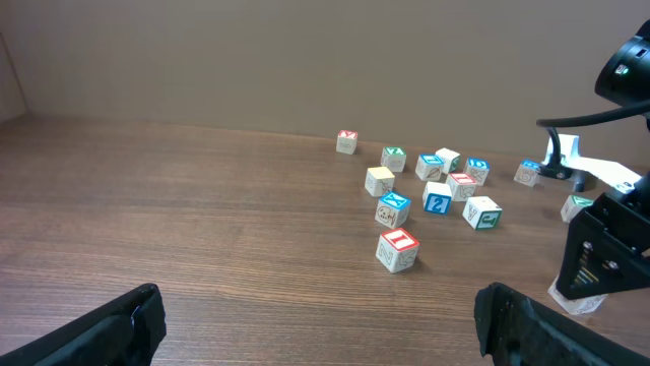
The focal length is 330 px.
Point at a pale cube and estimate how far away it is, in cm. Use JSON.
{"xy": [398, 245], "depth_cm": 33.0}
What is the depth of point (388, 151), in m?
0.519
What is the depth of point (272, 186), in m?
0.458
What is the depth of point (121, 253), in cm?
32.4
